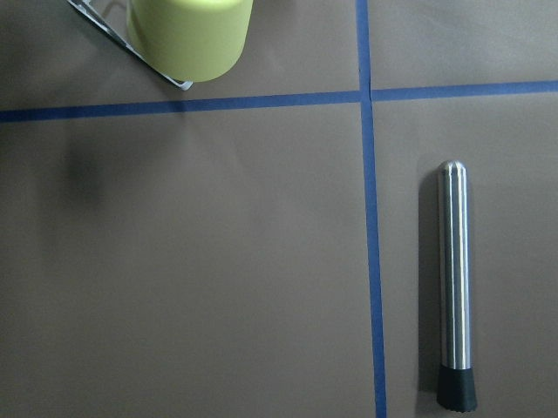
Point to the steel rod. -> 455,287
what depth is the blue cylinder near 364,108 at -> I'd need a view that shows the blue cylinder, and this one doesn't.
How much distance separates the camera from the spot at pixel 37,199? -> It's 0.345 m away.
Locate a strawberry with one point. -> I can't tell, because I don't see any strawberry.
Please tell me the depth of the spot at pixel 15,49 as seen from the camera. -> Looks like 0.338 m.
